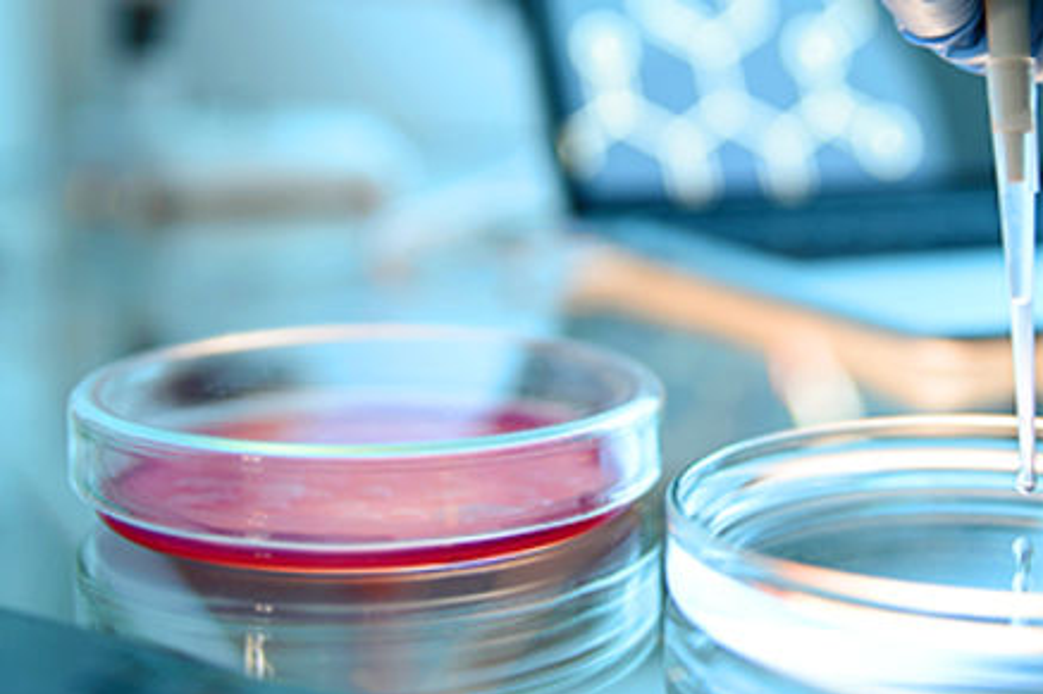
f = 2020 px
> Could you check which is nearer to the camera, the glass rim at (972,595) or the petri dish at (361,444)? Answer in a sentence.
The glass rim is nearer.
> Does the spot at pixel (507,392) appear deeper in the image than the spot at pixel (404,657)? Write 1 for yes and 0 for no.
1
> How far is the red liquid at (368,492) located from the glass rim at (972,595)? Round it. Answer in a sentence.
It's about 10 cm.
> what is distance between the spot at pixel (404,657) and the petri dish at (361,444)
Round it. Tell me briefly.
approx 5 cm
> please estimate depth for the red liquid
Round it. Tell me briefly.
Depth: 32 cm.
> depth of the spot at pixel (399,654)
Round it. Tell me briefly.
About 30 cm.
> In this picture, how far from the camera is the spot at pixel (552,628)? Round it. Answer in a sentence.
The depth is 31 cm.
